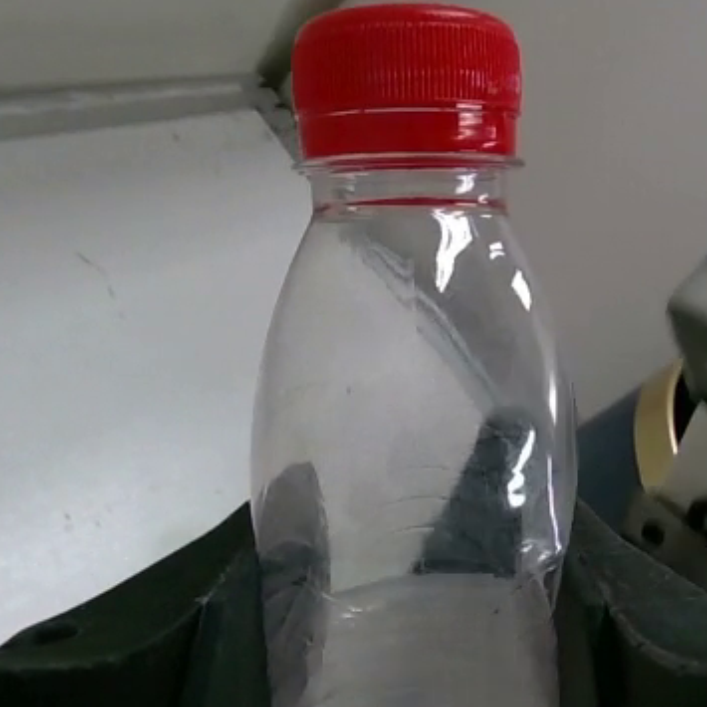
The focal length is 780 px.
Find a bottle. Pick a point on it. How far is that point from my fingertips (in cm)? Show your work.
Where the fingertips would meet: at (425, 486), depth: about 14.9 cm
Bottle: at (413, 371), depth: about 9.5 cm
Forward = object depth - fingertip depth = 9.5 - 14.9 = -5.4 cm
Right of the fingertips: about 0.1 cm
Down from the fingertips: about -2.0 cm
Distance = sqrt(forward^2 + right^2 + down^2) = sqrt((-5.4)^2 + 0.1^2 + (-2.0)^2) = 5.8 cm
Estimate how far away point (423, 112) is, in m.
0.093
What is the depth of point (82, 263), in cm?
58.1
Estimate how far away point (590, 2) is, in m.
0.674
